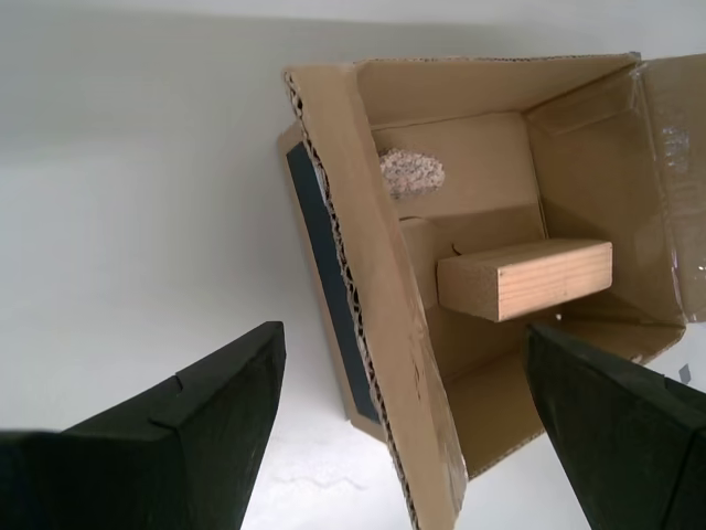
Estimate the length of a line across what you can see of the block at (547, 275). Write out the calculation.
Physical size: about 13.4 cm
Endpoints: (439, 296), (612, 263)
Size in pixels = sqrt((612 - 439)^2 + (296 - 263)^2) = 176 px
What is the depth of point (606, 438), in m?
0.074
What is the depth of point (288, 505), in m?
0.274
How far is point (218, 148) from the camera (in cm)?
26.1
